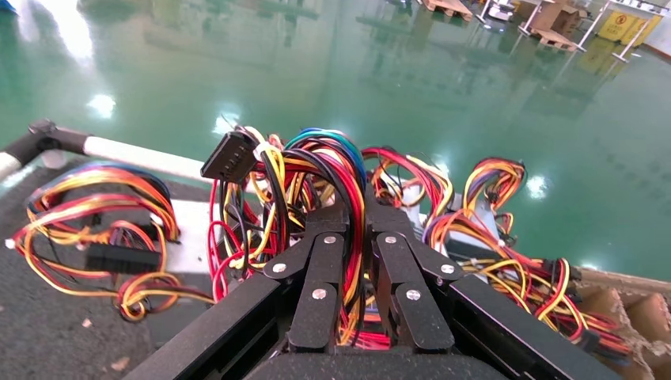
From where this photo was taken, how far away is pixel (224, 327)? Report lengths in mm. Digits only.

84

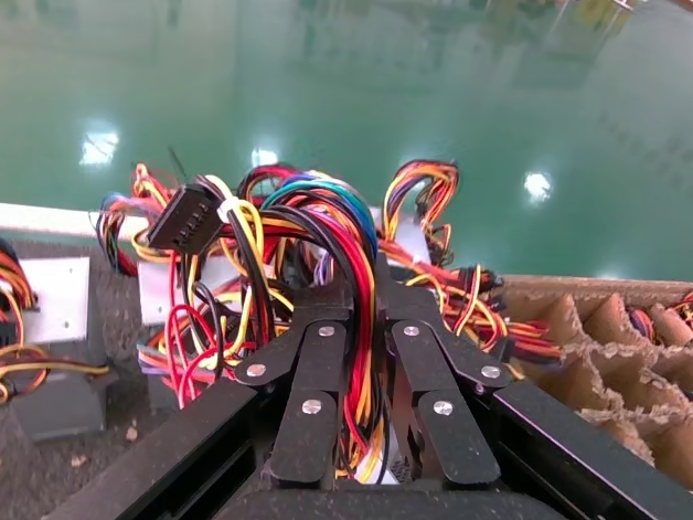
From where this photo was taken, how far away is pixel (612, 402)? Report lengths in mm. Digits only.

491

